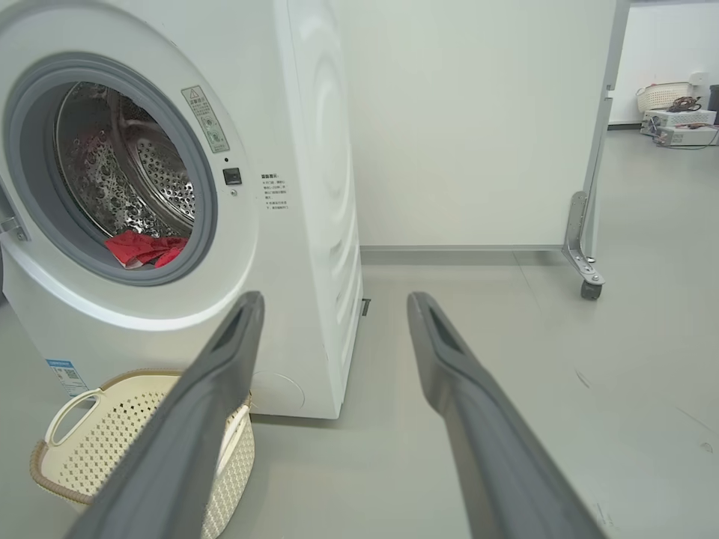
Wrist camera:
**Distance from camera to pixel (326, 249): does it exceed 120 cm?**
no

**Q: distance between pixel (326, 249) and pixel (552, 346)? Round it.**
61 cm

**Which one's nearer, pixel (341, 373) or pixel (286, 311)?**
pixel (286, 311)

